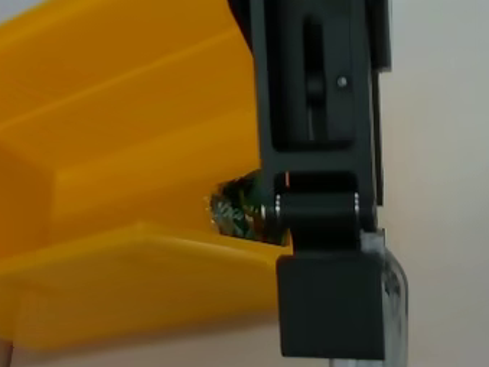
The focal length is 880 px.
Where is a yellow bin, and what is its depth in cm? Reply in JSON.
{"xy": [59, 149], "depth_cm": 51.9}
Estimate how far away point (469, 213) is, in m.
0.367
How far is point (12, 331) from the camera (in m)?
0.452
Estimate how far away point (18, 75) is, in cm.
45.7
